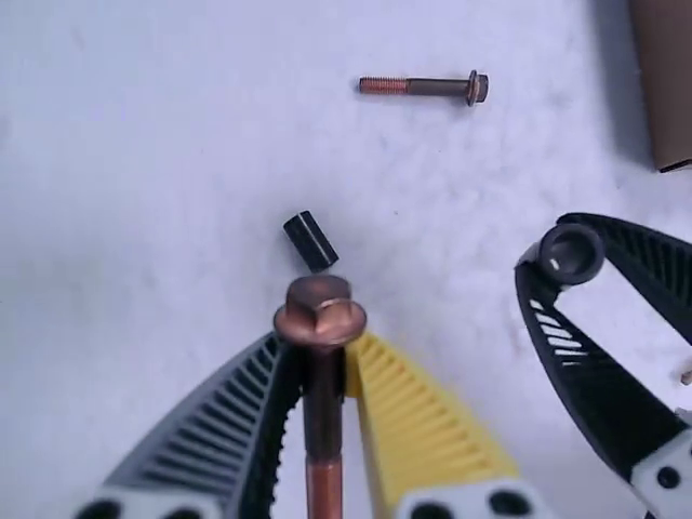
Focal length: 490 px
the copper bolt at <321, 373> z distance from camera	11 cm
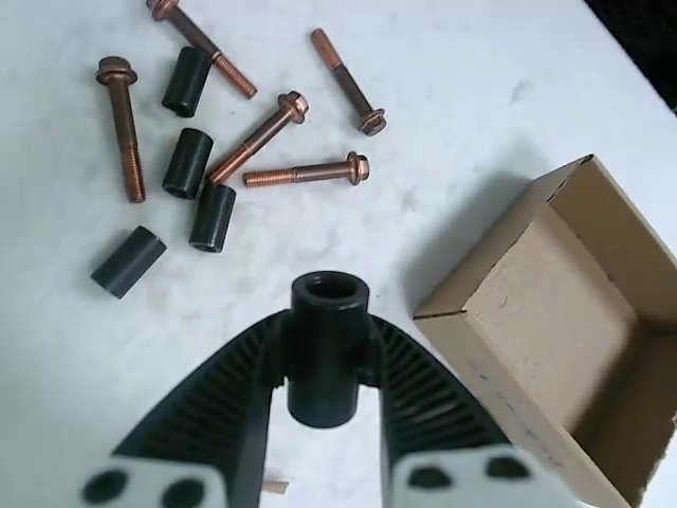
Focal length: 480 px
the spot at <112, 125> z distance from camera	25 cm
